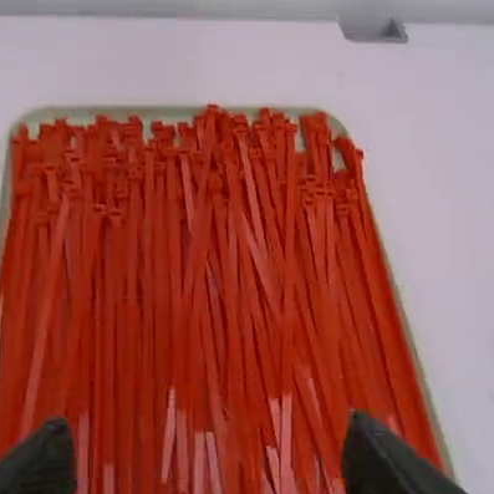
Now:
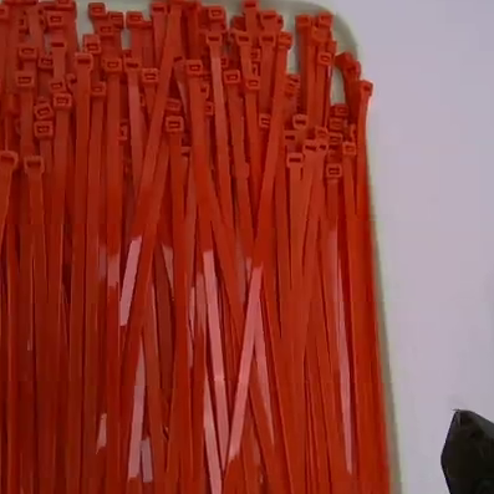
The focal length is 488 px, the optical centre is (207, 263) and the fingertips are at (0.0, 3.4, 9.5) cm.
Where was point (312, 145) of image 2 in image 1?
[322, 191]
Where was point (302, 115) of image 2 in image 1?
[312, 175]
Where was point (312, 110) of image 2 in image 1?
[319, 172]
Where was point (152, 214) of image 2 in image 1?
[203, 244]
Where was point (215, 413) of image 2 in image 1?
[266, 394]
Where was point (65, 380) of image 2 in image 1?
[139, 365]
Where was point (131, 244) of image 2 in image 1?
[188, 266]
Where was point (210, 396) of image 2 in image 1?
[261, 380]
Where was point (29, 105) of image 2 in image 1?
[112, 179]
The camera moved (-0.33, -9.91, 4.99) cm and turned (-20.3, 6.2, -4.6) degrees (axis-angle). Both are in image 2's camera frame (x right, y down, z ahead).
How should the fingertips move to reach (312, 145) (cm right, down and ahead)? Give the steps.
In image 1: (322, 191)
Lens distortion: small
Corrected for the turn = (322, 191) rotated by (20.3, -6.2, 4.6) degrees = (291, 9)
Parallax in y = 9 - 145 = -136 px
Pixels from centre = 9 - 263 = -254 px
Depth = (focal length * move down - pixels from centre * move ahead) / parallax = (488 * (-9.91) - (-254) * 4.99) / (-136) = (-4836.08 - (-1267.46)) / (-136) = -3568.62 / (-136) = 26.2 cm
Right of the camera = (x - centre x) * depth / focal length = (312 - 207) * 26.2 / 488 = 5.6 cm
Down from the camera = (y - centre y) * depth / focal length = (145 - 263) * 26.2 / 488 = -6.3 cm
Offset = (right, down, depth) - fingertips = (5.6, -6.3, 26.2) - (0.0, 3.4, 9.5) = (5.6, -9.7, 16.7) cm
Between the fingers? no
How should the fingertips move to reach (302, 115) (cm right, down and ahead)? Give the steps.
In image 1: (312, 175)
Lens distortion: small
Corrected for the turn = (312, 175) rotated by (20.3, -6.2, 4.6) degrees = (283, -12)
Parallax in y = -12 - 115 = -127 px
Pixels from centre = -12 - 263 = -275 px
Depth = (focal length * move down - pixels from centre * move ahead) / parallax = (488 * (-9.91) - (-275) * 4.99) / (-127) = (-4836.08 - (-1372.25)) / (-127) = -3463.83 / (-127) = 27.3 cm
Right of the camera = (x - centre x) * depth / focal length = (302 - 207) * 27.3 / 488 = 5.3 cm
Down from the camera = (y - centre y) * depth / focal length = (115 - 263) * 27.3 / 488 = -8.3 cm
Offset = (right, down, depth) - fingertips = (5.3, -8.3, 27.3) - (0.0, 3.4, 9.5) = (5.3, -11.7, 17.8) cm
Between the fingers? no
